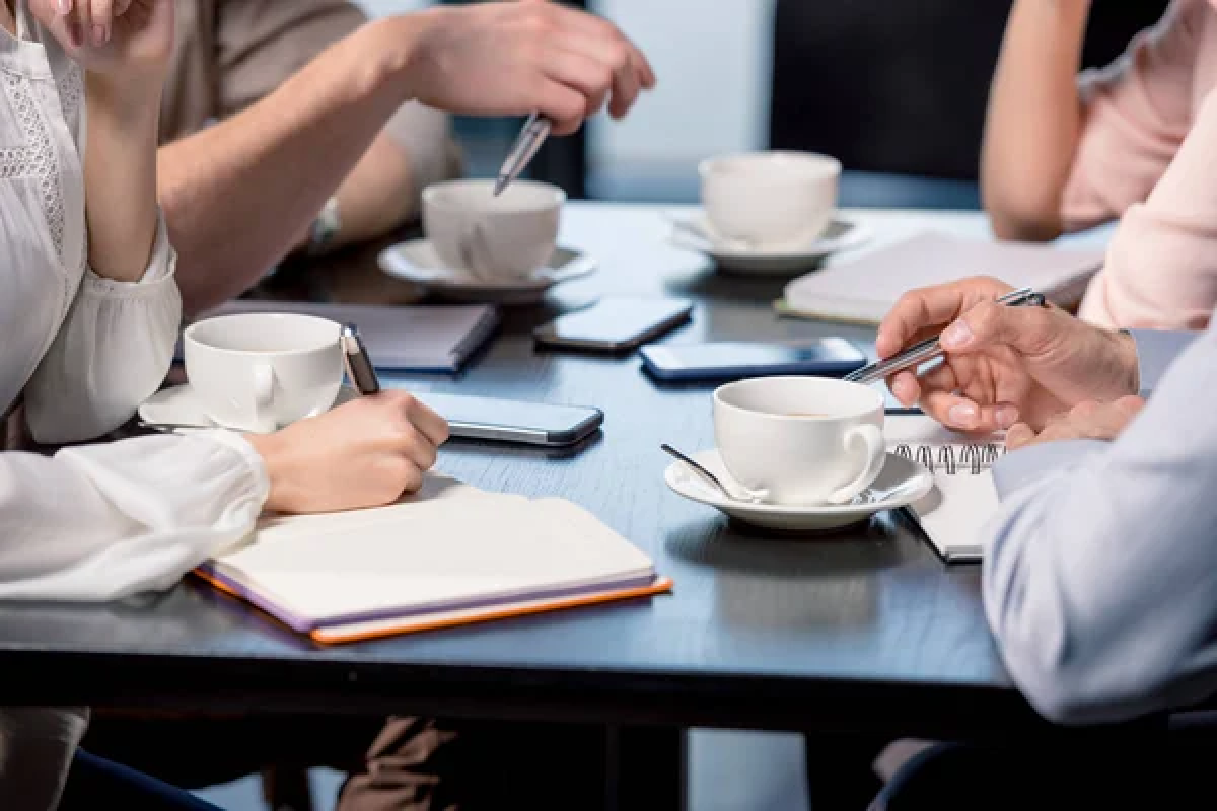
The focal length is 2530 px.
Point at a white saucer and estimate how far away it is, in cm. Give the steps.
Location: (804, 518)
Opposite edges: (668, 485), (923, 495)
Size in pixels = sqrt((923 - 668)^2 + (495 - 485)^2) = 255 px
Real size: about 14.1 cm
Distance = focal length * real size / size in pixels = 2530 * 14.1 / 255 = 139.9 cm
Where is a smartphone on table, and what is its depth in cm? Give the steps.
Location: (751, 359)
Opposite edges: (643, 363), (865, 355)
Size in pixels = sqrt((865 - 643)^2 + (363 - 355)^2) = 222 px
Real size: about 14.9 cm
Distance = focal length * real size / size in pixels = 2530 * 14.9 / 222 = 169.8 cm
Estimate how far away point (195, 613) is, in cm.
128.4
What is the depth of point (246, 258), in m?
1.815
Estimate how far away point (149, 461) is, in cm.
134.8
